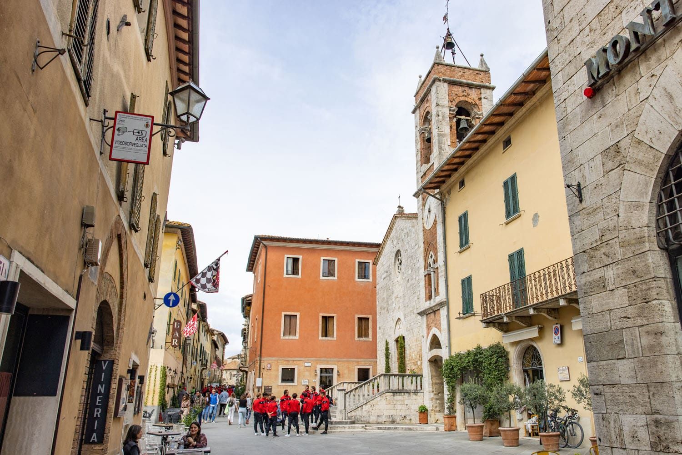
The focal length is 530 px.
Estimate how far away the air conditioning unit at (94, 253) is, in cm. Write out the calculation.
Opposite edges: (94, 238), (91, 266)
Actual size: about 33.0 cm
Size in the image = sqrt((94 - 91)^2 + (266 - 238)^2) = 28 px
Distance from the camera = focal length * actual size / size in the image = 530 * 33.0 / 28 = 624.6 cm
